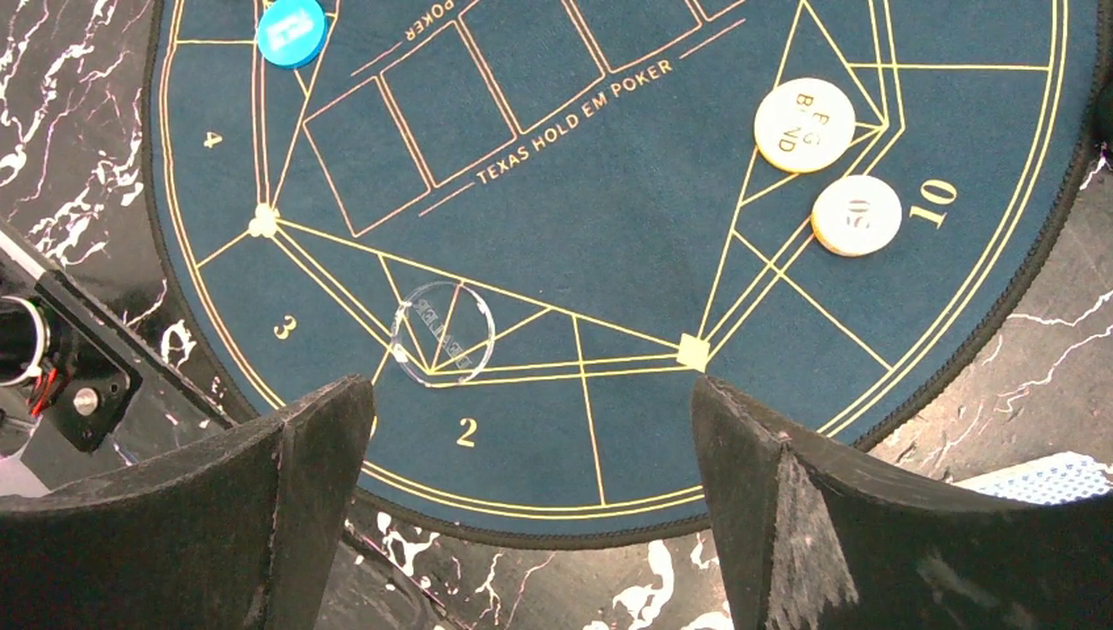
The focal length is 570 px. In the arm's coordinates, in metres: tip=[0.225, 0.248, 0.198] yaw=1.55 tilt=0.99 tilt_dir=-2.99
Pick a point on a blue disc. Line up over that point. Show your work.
Blue disc: pixel (292, 32)
Going straight down, the gripper lands at: (620, 381)
Error right in the image ~ -0.212 m
Error up in the image ~ 0.232 m
Image right, in the arm's axes = (cos(yaw), sin(yaw)) = (cos(1.55), sin(1.55)) = (0.021, 1.000)
Image up, in the arm's axes = (-sin(yaw), cos(yaw)) = (-1.000, 0.021)
Move = error right * image right + error up * image up = -0.212 * (0.021, 1.000) + 0.232 * (-1.000, 0.021) = (-0.236, -0.207) m
Target = tip + move = (0.225, 0.248) + (-0.236, -0.207) = (-0.011, 0.041) m
Distance to move = sqrt((-0.236)**2 + (-0.207)**2) = 0.314 m
Lined up before the move (within 0.02 m)? 0.314 >= 0.02, so no
